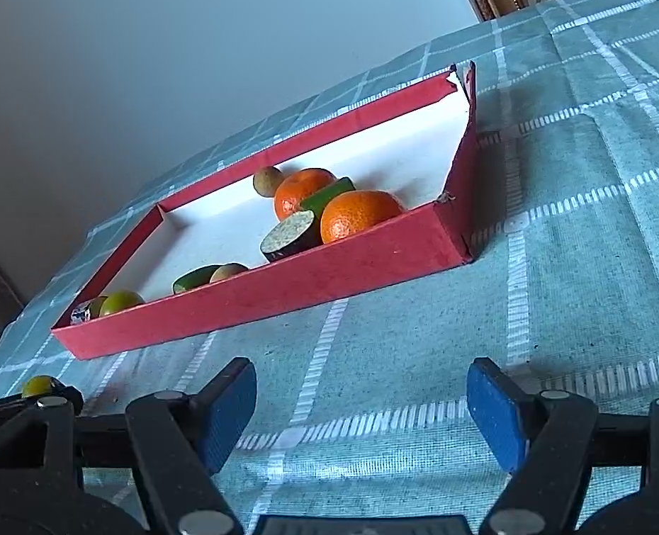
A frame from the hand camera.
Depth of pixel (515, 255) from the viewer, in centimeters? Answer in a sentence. Measured from the camera, pixel (515, 255) is 22 cm away.
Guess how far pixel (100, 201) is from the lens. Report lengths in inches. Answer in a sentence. Pixel (100, 201) sits 42 in from the camera.
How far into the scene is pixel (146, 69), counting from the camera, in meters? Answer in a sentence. Looking through the camera, pixel (146, 69) is about 0.93 m away.
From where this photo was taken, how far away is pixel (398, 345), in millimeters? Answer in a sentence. The camera sees pixel (398, 345) at a depth of 215 mm.
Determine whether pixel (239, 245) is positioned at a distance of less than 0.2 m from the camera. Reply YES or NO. NO
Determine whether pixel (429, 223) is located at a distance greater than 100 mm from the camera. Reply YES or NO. YES
